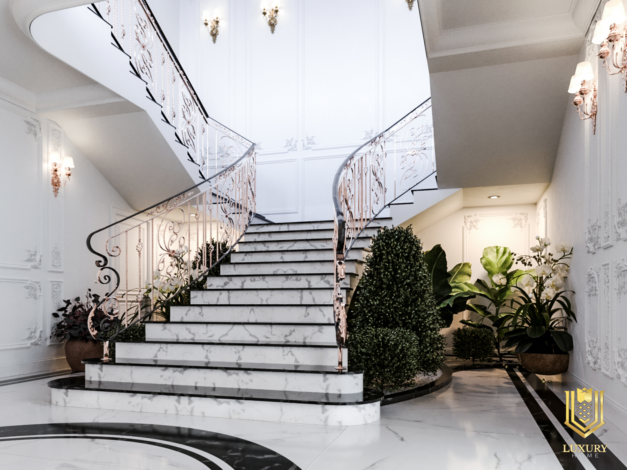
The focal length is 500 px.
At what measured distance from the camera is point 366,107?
787 cm

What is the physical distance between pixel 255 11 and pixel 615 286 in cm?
727

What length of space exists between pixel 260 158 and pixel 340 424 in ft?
18.8

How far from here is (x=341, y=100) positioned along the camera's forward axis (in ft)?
26.2

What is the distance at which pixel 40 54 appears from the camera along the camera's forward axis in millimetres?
4680

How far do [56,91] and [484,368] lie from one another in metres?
5.80

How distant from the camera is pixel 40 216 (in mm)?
5727

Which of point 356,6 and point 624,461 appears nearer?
point 624,461

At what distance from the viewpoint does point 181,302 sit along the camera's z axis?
17.0ft

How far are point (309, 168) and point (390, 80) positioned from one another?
1.86 m

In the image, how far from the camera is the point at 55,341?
5.81 metres

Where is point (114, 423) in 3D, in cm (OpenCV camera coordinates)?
(-129, 123, 323)

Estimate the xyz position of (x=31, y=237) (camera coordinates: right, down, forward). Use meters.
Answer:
(-3.17, 0.02, 5.60)

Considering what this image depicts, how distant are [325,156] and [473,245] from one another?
2682 millimetres

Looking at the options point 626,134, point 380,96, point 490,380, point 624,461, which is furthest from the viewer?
point 380,96

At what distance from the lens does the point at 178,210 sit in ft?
24.7

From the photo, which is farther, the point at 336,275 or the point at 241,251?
the point at 241,251

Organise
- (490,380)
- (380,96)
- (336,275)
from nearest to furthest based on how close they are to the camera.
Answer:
(336,275) → (490,380) → (380,96)

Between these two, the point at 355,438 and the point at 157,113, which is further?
the point at 157,113

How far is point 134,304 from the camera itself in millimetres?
7652

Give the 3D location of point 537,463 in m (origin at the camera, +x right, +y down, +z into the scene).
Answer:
(1.12, 1.15, 2.49)

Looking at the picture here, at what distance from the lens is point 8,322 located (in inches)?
207

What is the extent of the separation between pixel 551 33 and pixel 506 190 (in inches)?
119
